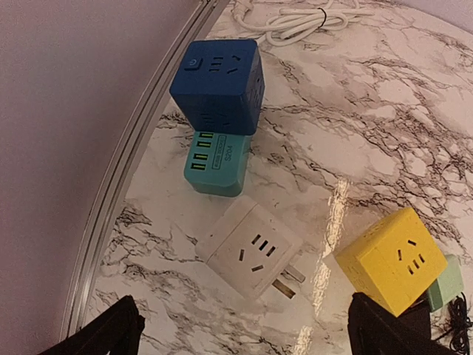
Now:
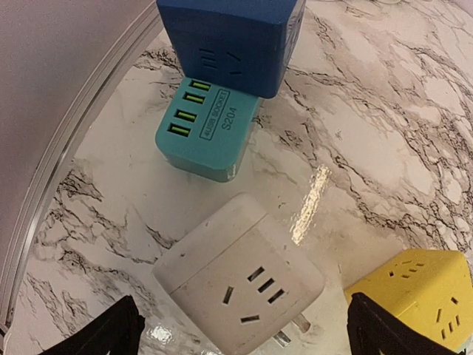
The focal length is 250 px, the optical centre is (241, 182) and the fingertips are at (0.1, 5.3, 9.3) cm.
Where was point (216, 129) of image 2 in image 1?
[222, 161]
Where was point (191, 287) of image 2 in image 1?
[219, 253]
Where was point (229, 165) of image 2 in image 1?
[234, 182]
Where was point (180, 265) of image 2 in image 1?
[211, 242]
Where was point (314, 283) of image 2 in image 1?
[294, 240]
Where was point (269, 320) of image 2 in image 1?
[269, 267]
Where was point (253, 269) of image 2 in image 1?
[254, 236]
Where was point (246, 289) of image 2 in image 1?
[252, 249]
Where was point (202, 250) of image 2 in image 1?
[222, 230]
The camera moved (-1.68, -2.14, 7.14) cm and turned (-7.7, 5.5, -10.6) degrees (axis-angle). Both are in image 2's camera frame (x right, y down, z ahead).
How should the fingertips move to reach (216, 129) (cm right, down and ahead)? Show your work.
Match in image 1: (222, 161)
Lens distortion: too large to triangulate
Estimated depth: about 13.5 cm
Right of the camera = (x - centre x) * depth / focal length = (216 - 241) * 13.5 / 250 = -1.4 cm
Down from the camera = (y - centre y) * depth / focal length = (129 - 182) * 13.5 / 250 = -2.9 cm
From the fingertips = (right, down, depth) - fingertips = (-1.4, -2.9, 13.5) - (0.1, 5.3, 9.3) = (-1.5, -8.2, 4.2) cm
Between the fingers? no
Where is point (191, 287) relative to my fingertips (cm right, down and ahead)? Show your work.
Match in image 1: (219, 253)
Lens distortion: small
Corrected for the turn = (219, 253) rotated by (7.7, -5.5, 10.6) degrees = (186, 211)
Disparity in y = 211 - 287 = -76 px
Pixels from centre = 211 - 182 = 29 px
Depth = (focal length * move down - pixels from centre * move ahead) / disparity = (250 * (-2.14) - 29 * 7.14) / (-76) = (-535 - 207.06) / (-76) = -742.06 / (-76) = 9.8 cm
Right of the camera: about -2.1 cm
Down from the camera: about 4.4 cm
From the fingertips = (right, down, depth) - fingertips = (-2.1, 4.4, 9.8) - (0.1, 5.3, 9.3) = (-2.2, -0.9, 0.5) cm
Between the fingers? maybe
